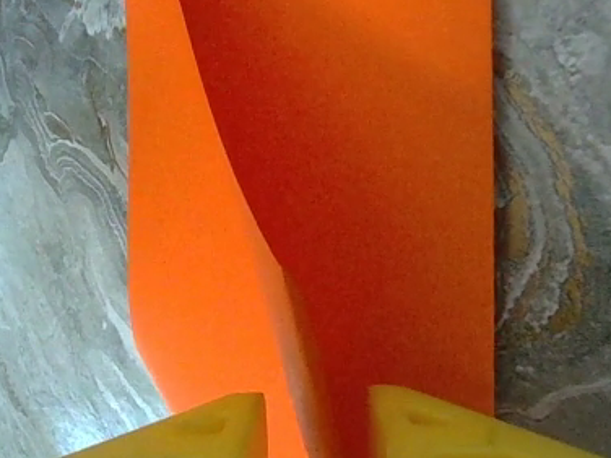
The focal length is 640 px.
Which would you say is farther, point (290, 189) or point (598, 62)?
point (290, 189)

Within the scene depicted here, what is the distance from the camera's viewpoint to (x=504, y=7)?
0.088 meters

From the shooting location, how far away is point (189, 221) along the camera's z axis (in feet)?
0.468

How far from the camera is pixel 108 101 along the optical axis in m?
0.160

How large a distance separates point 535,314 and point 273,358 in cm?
5.6

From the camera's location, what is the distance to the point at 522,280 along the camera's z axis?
9.4 centimetres

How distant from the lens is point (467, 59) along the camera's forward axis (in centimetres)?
9.2

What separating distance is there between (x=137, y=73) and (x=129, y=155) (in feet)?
0.066

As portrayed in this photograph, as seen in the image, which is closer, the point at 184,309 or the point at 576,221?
the point at 576,221

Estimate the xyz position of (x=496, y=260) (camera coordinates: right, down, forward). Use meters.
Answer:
(0.029, 0.005, 0.096)

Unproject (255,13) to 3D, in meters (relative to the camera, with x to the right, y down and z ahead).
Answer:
(-0.010, -0.041, 0.119)

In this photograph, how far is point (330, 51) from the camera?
0.108m

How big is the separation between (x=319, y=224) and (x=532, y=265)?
39mm

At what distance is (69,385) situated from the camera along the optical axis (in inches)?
7.89

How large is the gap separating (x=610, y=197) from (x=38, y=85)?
160 mm

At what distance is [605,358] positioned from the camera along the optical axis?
0.088 meters

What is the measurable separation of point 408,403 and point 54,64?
14.2 centimetres

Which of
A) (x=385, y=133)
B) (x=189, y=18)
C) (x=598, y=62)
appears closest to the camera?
(x=598, y=62)

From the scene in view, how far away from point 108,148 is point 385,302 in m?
0.091

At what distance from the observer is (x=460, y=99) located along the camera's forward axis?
0.093 meters

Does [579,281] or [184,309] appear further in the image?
[184,309]

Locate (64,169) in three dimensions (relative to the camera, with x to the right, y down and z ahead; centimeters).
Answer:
(-6.9, -1.7, 18.1)

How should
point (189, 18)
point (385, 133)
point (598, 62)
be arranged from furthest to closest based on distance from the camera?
point (189, 18)
point (385, 133)
point (598, 62)
